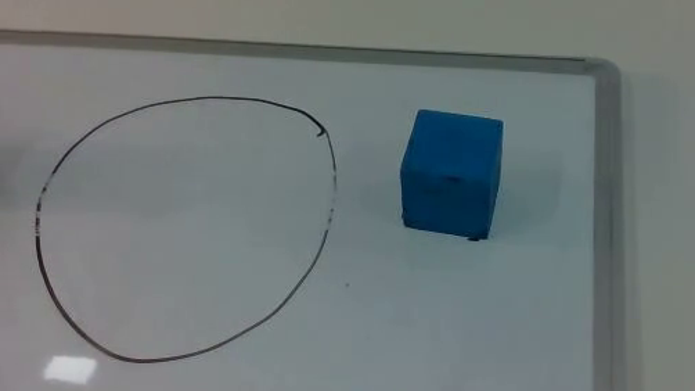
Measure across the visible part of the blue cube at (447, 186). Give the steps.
Real size ≈ 6.7 cm
Edges: (440, 232), (460, 114)
Apparent size = √((460 − 440)² + (232 − 114)²) = 120 px
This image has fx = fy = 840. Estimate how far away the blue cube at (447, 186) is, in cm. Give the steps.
Depth = focal length × real size / apparent size = 840 × 6.7 / 120 = 46.9 cm
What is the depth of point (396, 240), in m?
0.48
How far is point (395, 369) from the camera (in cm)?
42.5
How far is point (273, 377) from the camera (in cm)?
42.4
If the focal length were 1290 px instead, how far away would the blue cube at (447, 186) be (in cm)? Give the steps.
Depth = focal length × real size / apparent size = 1290 × 6.7 / 120 = 72.0 cm
